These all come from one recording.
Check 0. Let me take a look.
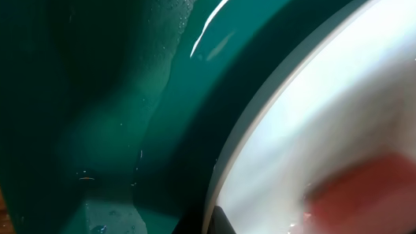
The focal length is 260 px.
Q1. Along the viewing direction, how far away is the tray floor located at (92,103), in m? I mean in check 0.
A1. 0.072 m

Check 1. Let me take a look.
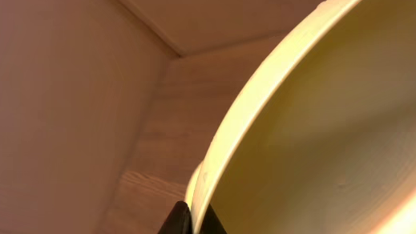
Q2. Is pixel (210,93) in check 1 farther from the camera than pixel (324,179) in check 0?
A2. Yes

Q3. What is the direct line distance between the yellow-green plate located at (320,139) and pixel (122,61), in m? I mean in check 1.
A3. 0.716 m

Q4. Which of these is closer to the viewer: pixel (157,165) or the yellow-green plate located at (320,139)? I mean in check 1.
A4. The yellow-green plate located at (320,139)

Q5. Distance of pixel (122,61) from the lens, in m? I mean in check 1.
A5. 0.742 m

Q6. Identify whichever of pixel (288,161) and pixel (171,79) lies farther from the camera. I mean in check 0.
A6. Pixel (288,161)

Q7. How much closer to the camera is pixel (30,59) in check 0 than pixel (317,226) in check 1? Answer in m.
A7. 0.077 m

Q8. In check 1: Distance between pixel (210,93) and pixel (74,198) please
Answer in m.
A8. 0.438 m

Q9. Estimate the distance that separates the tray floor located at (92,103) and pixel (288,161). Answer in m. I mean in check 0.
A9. 0.072 m

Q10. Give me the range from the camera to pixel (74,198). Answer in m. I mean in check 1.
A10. 0.638 m

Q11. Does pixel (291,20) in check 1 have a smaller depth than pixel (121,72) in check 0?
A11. No

